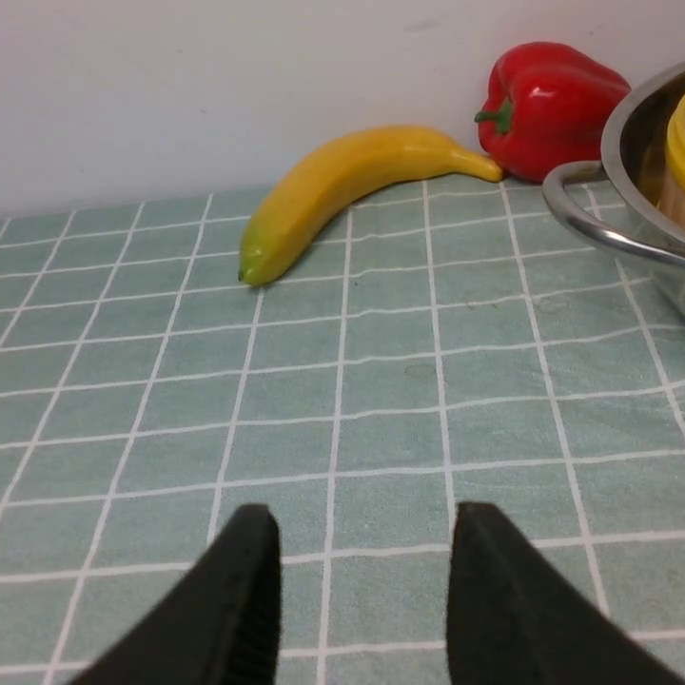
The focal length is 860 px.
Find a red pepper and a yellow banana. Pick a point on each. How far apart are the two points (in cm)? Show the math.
Red pepper: at (556, 91), depth ≈ 47.1 cm
Yellow banana: at (386, 155), depth ≈ 51.8 cm
Difference in the image plane ≈ 9.3 cm
Depth difference = 51.8 - 47.1 = 4.7 cm
Total distance = √(difference in the image plane² + depth difference²) = √(9.3² + 4.7²) = 10.4 cm
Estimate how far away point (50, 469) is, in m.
0.373
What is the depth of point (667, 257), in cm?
31.5
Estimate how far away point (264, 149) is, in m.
0.563
